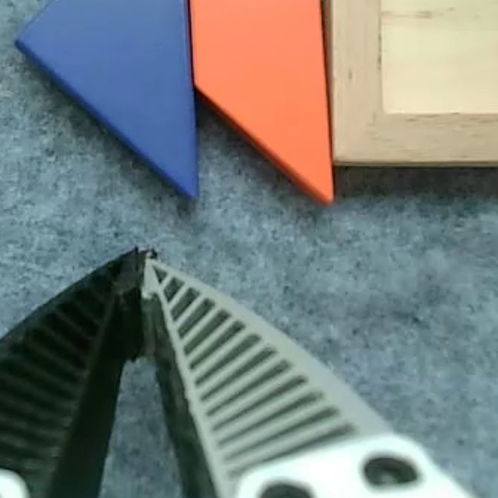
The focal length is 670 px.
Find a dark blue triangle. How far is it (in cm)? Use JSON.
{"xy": [128, 55], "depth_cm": 12.7}
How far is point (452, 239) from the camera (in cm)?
13.2
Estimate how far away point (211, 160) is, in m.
0.134
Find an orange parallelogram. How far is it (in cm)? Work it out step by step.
Location: (257, 40)
Edge pixels: (189, 31), (321, 22)
Span in pixels = sqrt((321 - 189)^2 + (31 - 22)^2) = 132 px
Physical span: about 2.5 cm
Distance from the camera = focal length * physical span / span in pixels = 670 * 2.5 / 132 = 12.7 cm
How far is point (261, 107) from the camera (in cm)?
12.6
